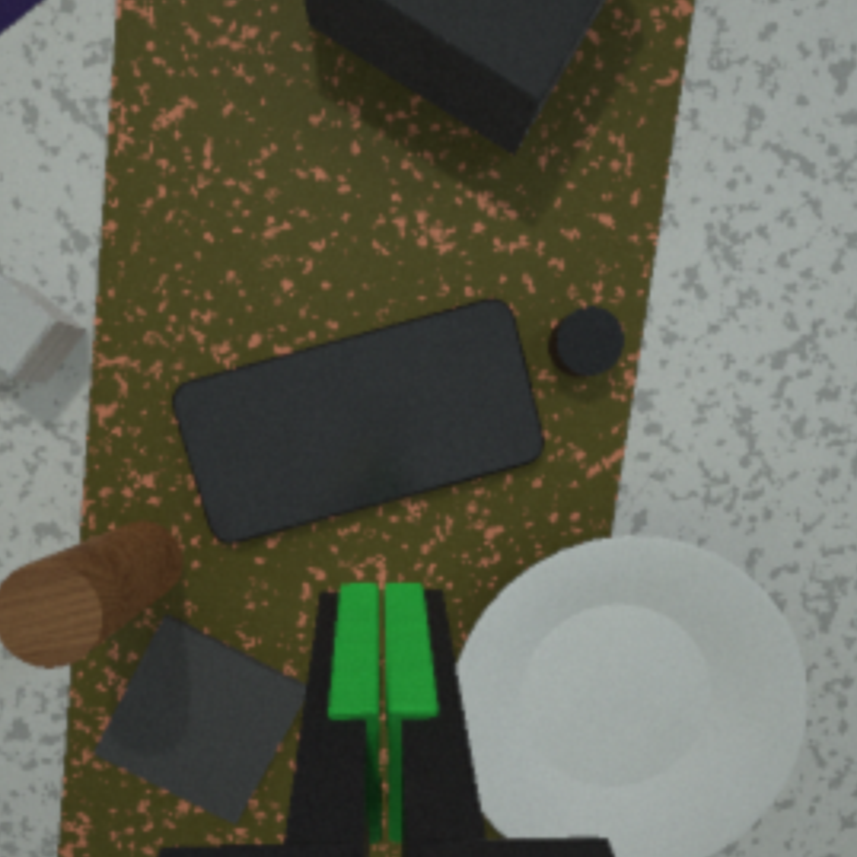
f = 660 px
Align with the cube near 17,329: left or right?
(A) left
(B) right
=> (A)
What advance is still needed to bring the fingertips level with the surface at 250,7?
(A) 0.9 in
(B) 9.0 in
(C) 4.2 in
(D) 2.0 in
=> (B)
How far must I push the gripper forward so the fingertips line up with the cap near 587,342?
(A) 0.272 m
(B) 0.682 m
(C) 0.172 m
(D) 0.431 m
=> (C)
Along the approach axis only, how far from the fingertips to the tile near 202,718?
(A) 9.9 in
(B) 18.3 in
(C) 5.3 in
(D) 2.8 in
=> (C)
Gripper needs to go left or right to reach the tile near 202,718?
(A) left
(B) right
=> (A)
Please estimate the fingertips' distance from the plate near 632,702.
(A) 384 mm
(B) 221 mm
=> (B)
